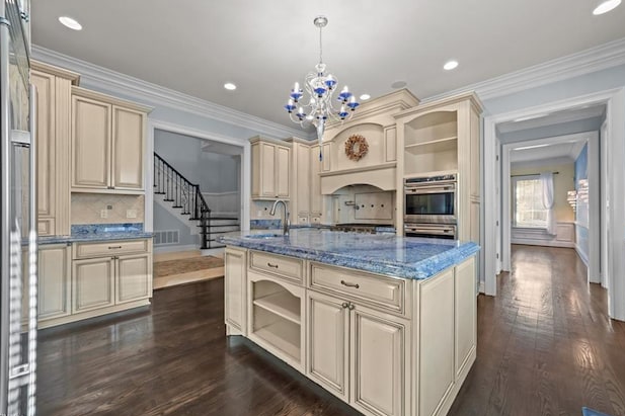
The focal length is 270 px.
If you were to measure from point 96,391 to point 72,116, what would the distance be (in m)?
2.72

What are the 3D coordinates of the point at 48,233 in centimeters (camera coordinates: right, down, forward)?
(-265, 25, 272)

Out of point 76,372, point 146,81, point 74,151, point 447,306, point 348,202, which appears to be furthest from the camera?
point 348,202

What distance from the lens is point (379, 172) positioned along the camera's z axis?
424 centimetres

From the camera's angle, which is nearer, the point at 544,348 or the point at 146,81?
the point at 544,348

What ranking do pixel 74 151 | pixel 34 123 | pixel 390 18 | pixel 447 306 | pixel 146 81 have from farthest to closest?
pixel 146 81
pixel 74 151
pixel 390 18
pixel 447 306
pixel 34 123

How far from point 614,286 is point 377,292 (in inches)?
131

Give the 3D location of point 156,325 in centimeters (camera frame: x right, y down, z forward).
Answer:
(-157, 119, 273)

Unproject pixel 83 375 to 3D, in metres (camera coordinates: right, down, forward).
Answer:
(-1.61, 1.18, 1.91)

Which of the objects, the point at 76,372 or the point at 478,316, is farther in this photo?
the point at 478,316

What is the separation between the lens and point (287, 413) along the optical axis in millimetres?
1538

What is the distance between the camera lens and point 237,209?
8757 mm

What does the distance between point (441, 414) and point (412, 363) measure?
51 cm

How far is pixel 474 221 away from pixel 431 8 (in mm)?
2479

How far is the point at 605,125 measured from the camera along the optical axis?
354 centimetres

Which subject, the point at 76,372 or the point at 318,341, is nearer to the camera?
the point at 318,341

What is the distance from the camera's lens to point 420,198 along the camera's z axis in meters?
3.67

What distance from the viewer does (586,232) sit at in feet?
18.8

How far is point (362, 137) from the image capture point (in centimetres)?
449

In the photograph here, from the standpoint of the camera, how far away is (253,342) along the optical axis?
2.28 metres

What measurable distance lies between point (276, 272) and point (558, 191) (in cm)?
996

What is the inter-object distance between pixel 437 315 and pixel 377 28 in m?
2.62

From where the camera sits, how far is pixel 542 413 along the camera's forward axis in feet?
5.01
